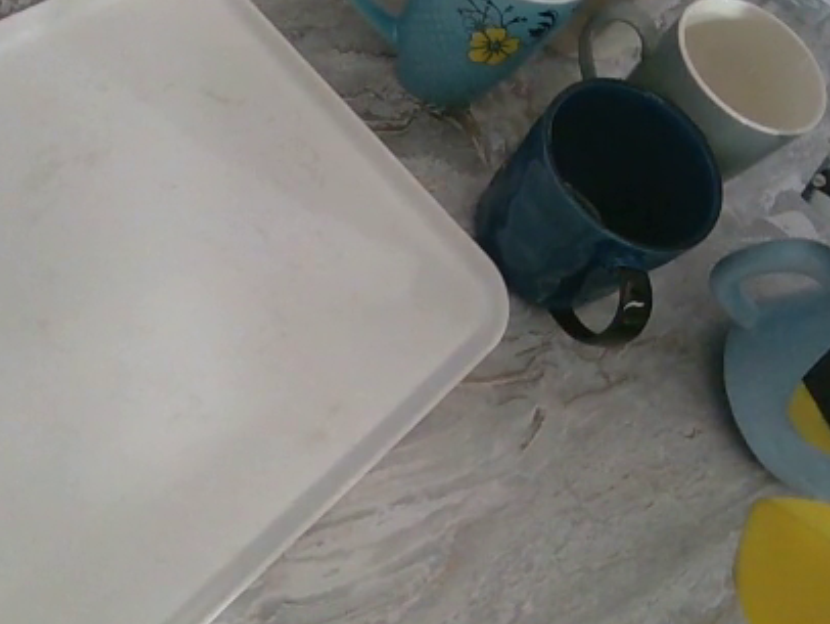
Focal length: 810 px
(1) How far is the white tray at <84, 281> from the end of the gripper fingers? Report lengths in mm.
Solution: 279
(2) left or right of the gripper, the blue mug at <608, 191>?
Solution: right
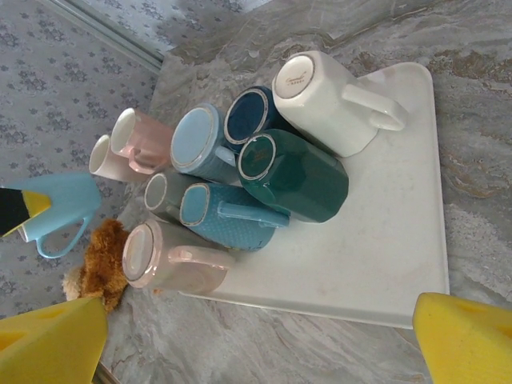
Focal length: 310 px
(3) How far is the tray at <362, 266> from the end of the gripper fingers? Report lengths in mm.
Solution: 250
